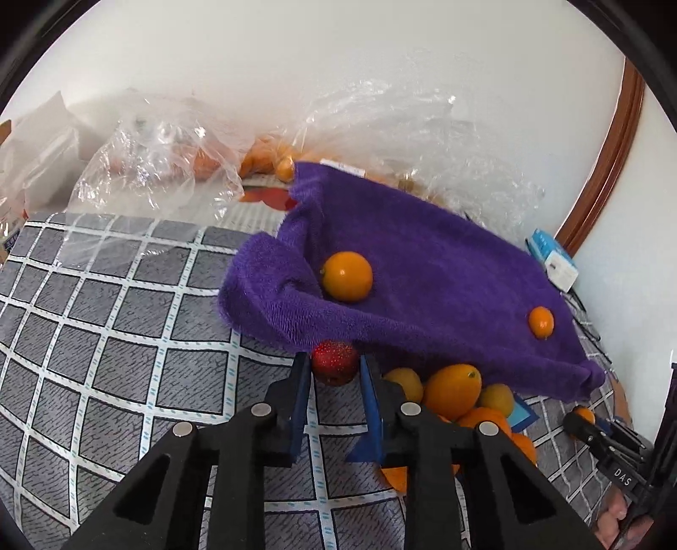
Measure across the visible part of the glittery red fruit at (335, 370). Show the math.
Actual span ≈ 2.0 cm
Endpoints: (335, 342), (335, 386)
Span in pixels = 386 - 342 = 44 px
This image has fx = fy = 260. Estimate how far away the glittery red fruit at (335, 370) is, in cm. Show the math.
Distance from the camera = focal length * actual span / span in pixels = 260 * 2.0 / 44 = 11.8 cm
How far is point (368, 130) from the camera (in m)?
0.30
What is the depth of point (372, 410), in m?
0.08
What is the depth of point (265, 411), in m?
0.07
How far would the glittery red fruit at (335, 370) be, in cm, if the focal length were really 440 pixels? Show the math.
Distance from the camera = focal length * actual span / span in pixels = 440 * 2.0 / 44 = 20.0 cm
